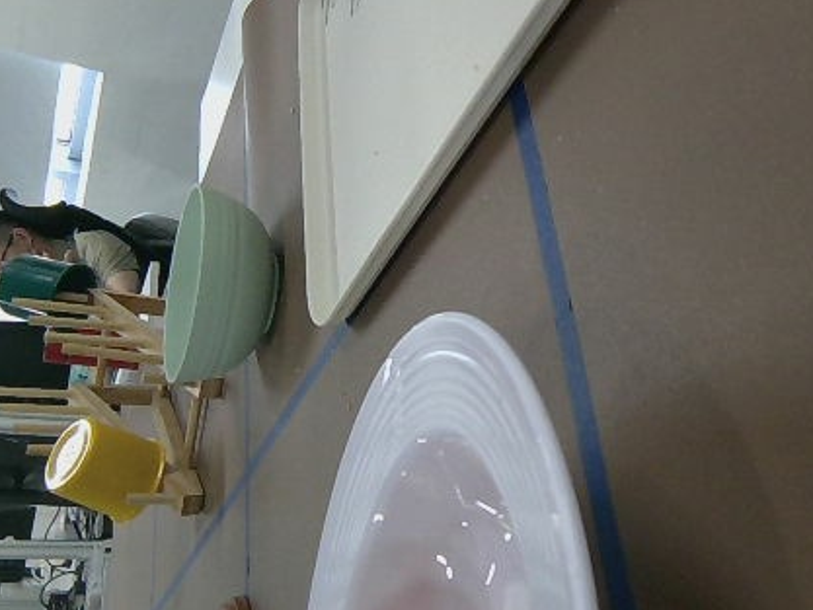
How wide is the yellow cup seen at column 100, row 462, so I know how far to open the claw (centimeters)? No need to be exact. 9 cm
